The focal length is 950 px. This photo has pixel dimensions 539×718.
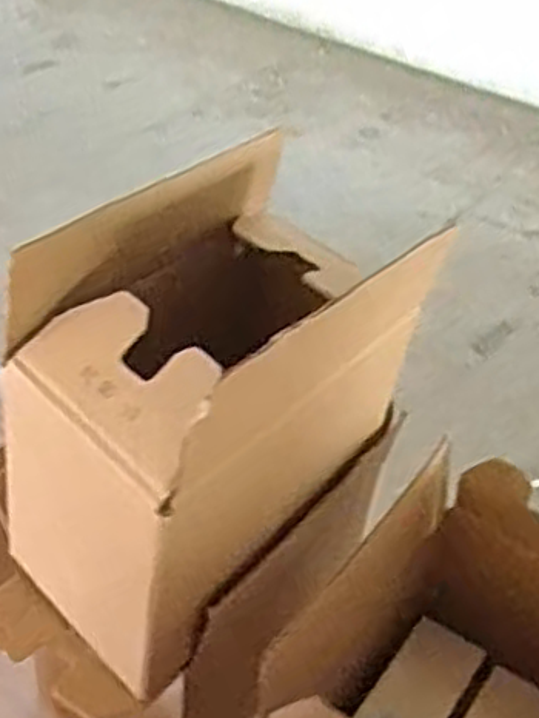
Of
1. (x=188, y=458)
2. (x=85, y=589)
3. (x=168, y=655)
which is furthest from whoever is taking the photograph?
(x=85, y=589)

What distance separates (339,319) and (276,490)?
0.132 m

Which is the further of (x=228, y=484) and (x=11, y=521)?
(x=11, y=521)

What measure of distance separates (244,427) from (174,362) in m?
0.046

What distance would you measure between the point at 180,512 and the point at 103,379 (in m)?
0.079

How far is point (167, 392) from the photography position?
450mm

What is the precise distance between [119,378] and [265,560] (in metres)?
0.151

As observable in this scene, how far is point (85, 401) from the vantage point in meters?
0.463

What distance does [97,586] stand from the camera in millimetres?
572

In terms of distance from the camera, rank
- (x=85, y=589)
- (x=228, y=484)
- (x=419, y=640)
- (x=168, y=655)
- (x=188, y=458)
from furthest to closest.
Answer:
(x=419, y=640), (x=85, y=589), (x=168, y=655), (x=228, y=484), (x=188, y=458)

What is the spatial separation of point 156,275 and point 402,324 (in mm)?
150

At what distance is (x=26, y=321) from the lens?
1.618 feet

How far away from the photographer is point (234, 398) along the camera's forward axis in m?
0.413

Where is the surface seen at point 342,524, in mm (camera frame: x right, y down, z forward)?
(46, 106, 604)

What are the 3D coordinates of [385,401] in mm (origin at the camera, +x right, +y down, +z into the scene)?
(74, 28, 615)

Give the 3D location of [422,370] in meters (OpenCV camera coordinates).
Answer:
(0.353, 0.028, 2.225)

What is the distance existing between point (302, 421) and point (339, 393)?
0.039 metres

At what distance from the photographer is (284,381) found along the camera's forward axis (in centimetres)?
45.3

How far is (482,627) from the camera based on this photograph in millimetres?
661

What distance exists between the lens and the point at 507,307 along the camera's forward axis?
244.7 centimetres

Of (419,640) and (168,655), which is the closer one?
(168,655)

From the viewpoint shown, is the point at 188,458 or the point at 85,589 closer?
the point at 188,458

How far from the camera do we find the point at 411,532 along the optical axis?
0.639 m
